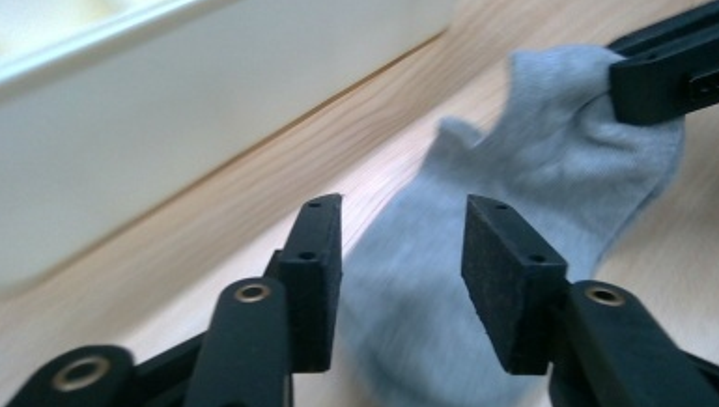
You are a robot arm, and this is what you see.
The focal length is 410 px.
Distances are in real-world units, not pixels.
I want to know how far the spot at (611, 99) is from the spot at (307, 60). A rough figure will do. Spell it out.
twelve centimetres
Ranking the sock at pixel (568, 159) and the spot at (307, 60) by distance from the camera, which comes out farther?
the spot at (307, 60)
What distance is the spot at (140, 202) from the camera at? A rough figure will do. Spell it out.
sixteen centimetres
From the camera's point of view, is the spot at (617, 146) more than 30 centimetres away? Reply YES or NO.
NO
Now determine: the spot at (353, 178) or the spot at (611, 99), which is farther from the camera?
the spot at (353, 178)
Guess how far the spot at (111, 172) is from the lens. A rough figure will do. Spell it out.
fourteen centimetres
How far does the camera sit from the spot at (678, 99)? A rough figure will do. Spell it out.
twelve centimetres
